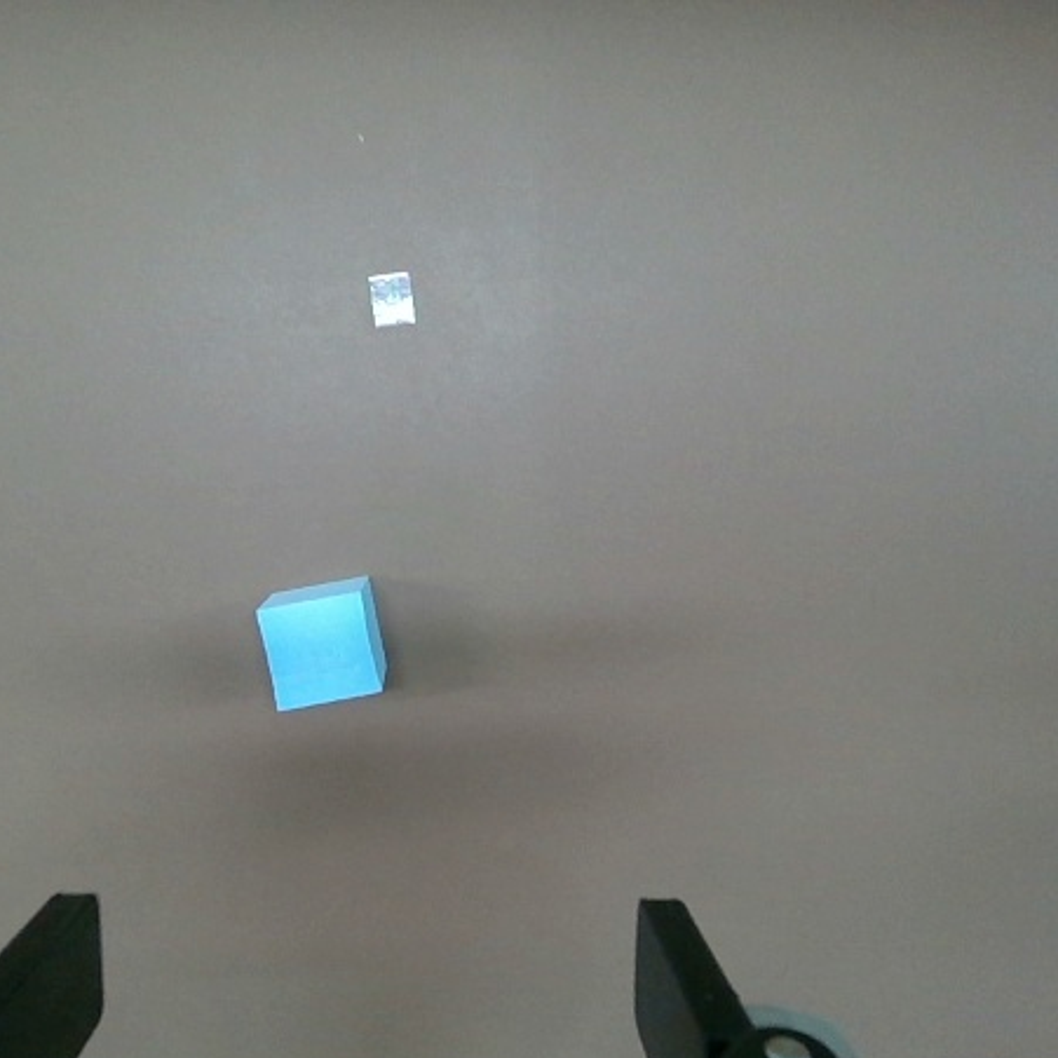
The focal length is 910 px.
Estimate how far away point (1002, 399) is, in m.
0.553
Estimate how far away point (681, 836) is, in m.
0.591
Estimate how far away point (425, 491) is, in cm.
55.8
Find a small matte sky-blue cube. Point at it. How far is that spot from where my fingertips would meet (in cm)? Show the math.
Where the fingertips would meet: at (372, 917), depth: about 16.4 cm
Small matte sky-blue cube: at (320, 632), depth: about 51.1 cm
Ahead = object depth - fingertip depth = 51.1 - 16.4 = 34.7 cm
Right of the fingertips: about -5.1 cm
Down from the fingertips: about -2.9 cm
Total distance = sqrt(ahead^2 + right^2 + down^2) = sqrt(34.7^2 + (-5.1)^2 + (-2.9)^2) = 35.2 cm
